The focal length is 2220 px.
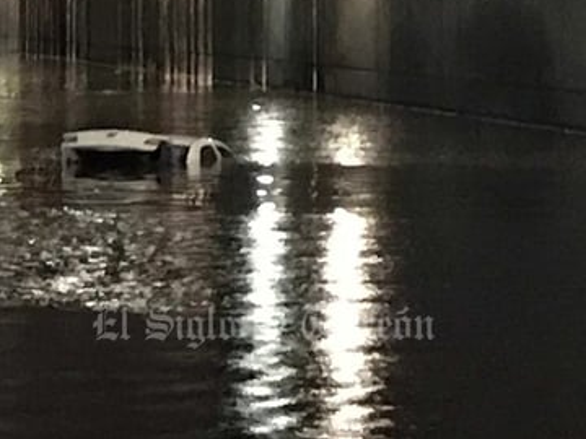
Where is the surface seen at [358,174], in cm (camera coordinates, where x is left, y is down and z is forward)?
(-63, -43, 2130)

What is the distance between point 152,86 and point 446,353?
32.0 metres

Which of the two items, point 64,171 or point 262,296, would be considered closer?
point 262,296

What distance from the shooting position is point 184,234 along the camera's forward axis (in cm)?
1575

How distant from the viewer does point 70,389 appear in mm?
9768

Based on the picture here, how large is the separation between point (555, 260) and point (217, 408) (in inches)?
220

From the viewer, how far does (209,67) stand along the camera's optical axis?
4554 cm

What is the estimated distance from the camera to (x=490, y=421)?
912cm

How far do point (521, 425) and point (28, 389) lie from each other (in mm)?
2209

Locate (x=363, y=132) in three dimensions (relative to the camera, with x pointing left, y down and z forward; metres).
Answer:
(-0.89, -1.10, 28.13)

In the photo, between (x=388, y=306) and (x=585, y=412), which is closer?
(x=585, y=412)

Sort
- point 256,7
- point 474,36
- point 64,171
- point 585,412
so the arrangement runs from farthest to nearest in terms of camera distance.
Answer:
point 256,7 > point 474,36 > point 64,171 > point 585,412

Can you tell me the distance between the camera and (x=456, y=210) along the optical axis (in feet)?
58.5

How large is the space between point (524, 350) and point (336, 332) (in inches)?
39.5

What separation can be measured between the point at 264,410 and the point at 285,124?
20.7 m

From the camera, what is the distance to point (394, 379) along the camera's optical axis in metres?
10.1

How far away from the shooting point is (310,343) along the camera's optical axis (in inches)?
433

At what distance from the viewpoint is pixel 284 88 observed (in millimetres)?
40666

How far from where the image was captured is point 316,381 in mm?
9981

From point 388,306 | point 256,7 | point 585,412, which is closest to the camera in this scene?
point 585,412

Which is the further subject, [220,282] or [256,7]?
[256,7]

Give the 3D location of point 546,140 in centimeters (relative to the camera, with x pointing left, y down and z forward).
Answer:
(-304, -95, 2686)

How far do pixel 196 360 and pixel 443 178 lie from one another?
423 inches
